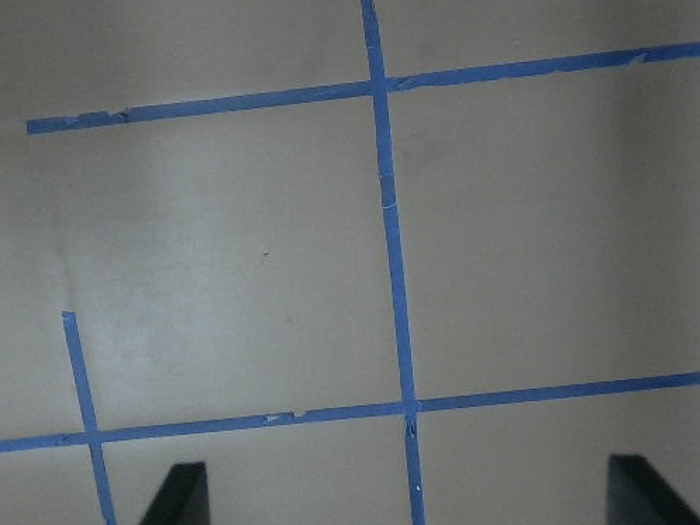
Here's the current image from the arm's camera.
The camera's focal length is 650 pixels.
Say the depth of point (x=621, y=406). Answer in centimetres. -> 50.8
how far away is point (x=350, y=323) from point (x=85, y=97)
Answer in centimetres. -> 24.7
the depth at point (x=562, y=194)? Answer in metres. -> 0.466
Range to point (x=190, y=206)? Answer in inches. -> 18.5
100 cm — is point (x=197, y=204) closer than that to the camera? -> yes
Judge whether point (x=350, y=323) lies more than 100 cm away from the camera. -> no
